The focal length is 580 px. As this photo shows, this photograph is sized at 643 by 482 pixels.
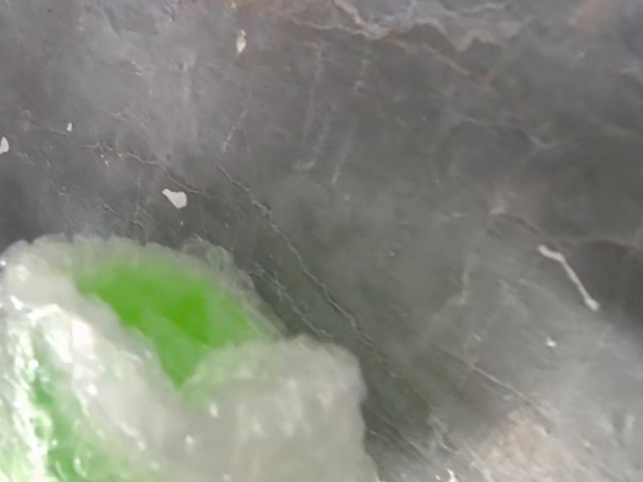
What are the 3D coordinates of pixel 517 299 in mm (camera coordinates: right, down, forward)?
(42, 12, 146)

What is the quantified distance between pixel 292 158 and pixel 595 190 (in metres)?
0.073

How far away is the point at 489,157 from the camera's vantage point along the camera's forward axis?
0.471 ft

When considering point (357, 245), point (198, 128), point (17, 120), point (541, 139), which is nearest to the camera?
point (541, 139)

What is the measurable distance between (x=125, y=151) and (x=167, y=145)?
23 millimetres

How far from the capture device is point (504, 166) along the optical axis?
143mm

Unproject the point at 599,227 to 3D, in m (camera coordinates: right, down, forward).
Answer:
(0.054, -0.003, 0.136)

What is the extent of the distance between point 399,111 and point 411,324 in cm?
5.0

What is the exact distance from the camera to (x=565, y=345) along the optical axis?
0.143 m

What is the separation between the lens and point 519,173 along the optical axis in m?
0.141

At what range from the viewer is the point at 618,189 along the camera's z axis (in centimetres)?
13.3

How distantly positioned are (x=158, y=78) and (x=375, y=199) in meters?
0.086

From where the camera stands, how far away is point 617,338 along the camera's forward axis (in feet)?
0.452

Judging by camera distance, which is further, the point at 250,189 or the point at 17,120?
the point at 17,120

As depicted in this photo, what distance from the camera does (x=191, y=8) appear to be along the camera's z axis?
17.9cm

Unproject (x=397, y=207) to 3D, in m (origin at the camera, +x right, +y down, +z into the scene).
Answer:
(0.017, -0.008, 0.156)

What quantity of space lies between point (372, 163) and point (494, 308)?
0.142 ft

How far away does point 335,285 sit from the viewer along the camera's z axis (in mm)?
169

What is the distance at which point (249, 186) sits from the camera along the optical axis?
179 millimetres

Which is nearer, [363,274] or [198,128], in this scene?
[363,274]

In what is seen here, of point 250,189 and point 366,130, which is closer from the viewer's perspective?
point 366,130

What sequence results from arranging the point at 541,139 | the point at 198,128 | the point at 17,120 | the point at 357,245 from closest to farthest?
the point at 541,139
the point at 357,245
the point at 198,128
the point at 17,120

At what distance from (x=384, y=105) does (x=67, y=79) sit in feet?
0.448
